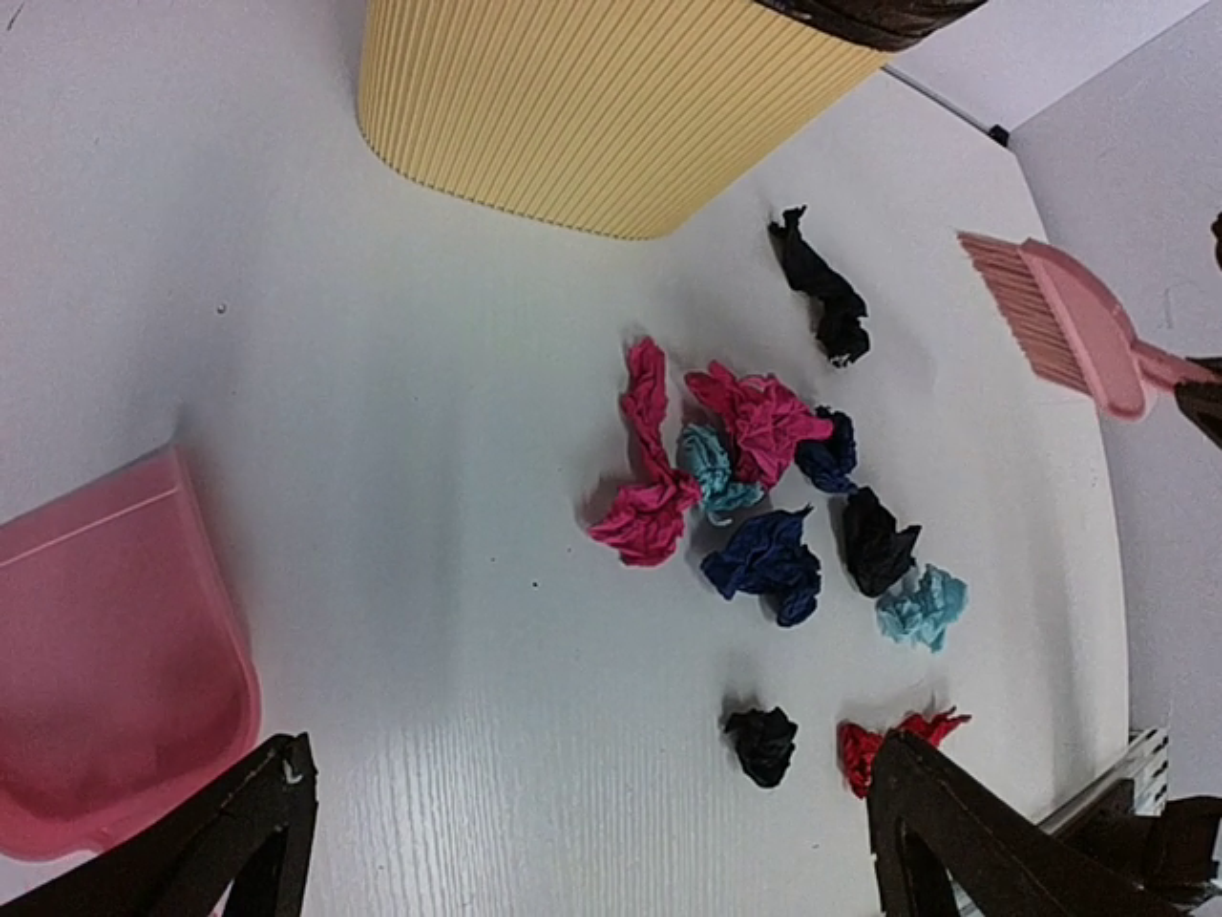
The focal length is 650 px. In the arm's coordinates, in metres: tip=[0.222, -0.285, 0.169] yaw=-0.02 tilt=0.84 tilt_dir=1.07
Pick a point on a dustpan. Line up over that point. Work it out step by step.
Dustpan: pixel (128, 688)
Where the gripper would land: (399, 686)
Error right in the image ≈ -0.108 m
Error up in the image ≈ -0.010 m
Image right, in the arm's axes = (cos(yaw), sin(yaw)) = (cos(-0.02), sin(-0.02)) = (1.000, -0.020)
Image up, in the arm's axes = (-sin(yaw), cos(yaw)) = (0.020, 1.000)
Move = error right · image right + error up · image up = -0.108 · (1.000, -0.020) + (-0.010) · (0.020, 1.000) = (-0.108, -0.008) m
Target = tip + move = (0.222, -0.285) + (-0.108, -0.008) = (0.114, -0.293) m
Length of the move = √((-0.108)² + (-0.008)²) = 0.108 m
Lined up before the move (within 0.02 m)? 0.108 ≥ 0.02, so no
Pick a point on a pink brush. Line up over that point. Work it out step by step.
Pink brush: pixel (1075, 333)
Where the gripper would land: (399, 686)
Error right in the image ≈ 0.275 m
Error up in the image ≈ 0.153 m
Image right, in the arm's axes = (cos(yaw), sin(yaw)) = (cos(-0.02), sin(-0.02)) = (1.000, -0.020)
Image up, in the arm's axes = (-sin(yaw), cos(yaw)) = (0.020, 1.000)
Move = error right · image right + error up · image up = 0.275 · (1.000, -0.020) + 0.153 · (0.020, 1.000) = (0.278, 0.147) m
Target = tip + move = (0.222, -0.285) + (0.278, 0.147) = (0.500, -0.138) m
Length of the move = √(0.278² + 0.147²) = 0.314 m
Lined up before the move (within 0.02 m)? 0.314 ≥ 0.02, so no
